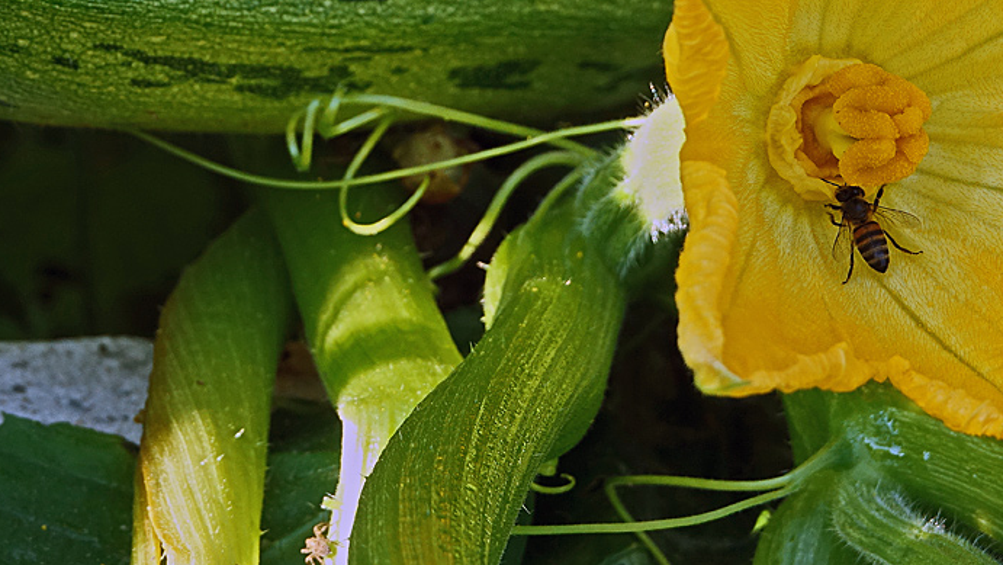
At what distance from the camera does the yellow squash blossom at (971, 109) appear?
~50.5 centimetres

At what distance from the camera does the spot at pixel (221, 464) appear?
~52.8 centimetres

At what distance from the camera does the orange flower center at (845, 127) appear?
~47.7 centimetres

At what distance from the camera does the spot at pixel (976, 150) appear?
~50.5 centimetres

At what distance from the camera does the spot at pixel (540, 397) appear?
~50.5 centimetres

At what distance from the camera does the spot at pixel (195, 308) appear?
~56.7 centimetres

